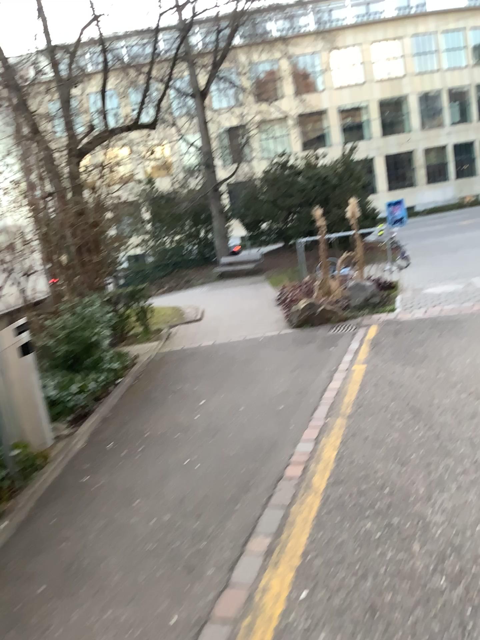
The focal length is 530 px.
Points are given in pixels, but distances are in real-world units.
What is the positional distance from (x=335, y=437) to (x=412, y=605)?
1749mm

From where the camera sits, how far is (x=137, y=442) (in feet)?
14.0

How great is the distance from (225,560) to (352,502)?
0.77 meters

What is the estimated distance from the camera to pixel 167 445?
162 inches

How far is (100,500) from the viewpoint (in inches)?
131

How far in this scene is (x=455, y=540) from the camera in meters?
2.36

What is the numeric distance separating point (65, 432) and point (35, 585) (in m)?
1.99

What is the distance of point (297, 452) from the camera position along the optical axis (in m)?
3.61

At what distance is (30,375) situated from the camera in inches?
165

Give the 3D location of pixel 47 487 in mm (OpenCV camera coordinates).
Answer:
(-1301, 1187, 3604)

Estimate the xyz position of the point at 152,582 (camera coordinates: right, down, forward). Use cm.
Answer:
(-39, 123, 242)

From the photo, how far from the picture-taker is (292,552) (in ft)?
8.18

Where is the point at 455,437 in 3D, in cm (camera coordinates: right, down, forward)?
(139, 80, 341)

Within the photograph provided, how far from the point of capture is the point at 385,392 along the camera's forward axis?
14.7ft

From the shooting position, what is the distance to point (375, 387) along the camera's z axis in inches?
183

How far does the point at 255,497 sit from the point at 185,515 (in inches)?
16.3
